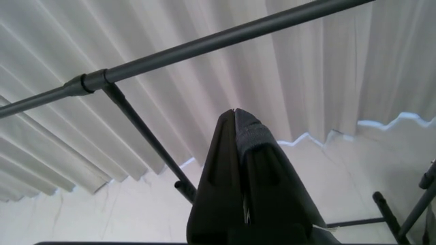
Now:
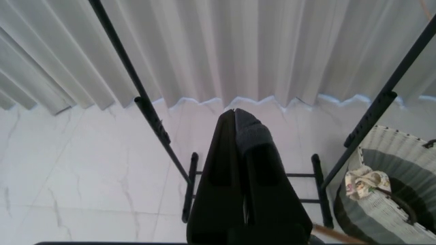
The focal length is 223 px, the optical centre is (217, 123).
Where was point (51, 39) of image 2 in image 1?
[84, 126]
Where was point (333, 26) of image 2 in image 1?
[357, 54]
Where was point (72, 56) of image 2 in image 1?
[104, 136]
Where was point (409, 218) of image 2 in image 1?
out of view
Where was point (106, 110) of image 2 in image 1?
[141, 179]
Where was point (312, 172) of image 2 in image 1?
[380, 215]
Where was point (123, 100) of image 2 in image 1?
[156, 166]
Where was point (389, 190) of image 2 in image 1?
out of view
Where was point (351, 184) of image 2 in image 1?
out of view
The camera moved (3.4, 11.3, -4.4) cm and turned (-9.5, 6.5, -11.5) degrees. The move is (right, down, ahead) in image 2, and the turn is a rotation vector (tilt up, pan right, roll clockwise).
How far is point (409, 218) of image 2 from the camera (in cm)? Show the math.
Match in image 1: out of view, so can't triangulate
Depth by eye ≈ 67.7 cm
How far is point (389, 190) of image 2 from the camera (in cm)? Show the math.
Match in image 1: out of view, so can't triangulate
Depth by eye ≈ 69.4 cm
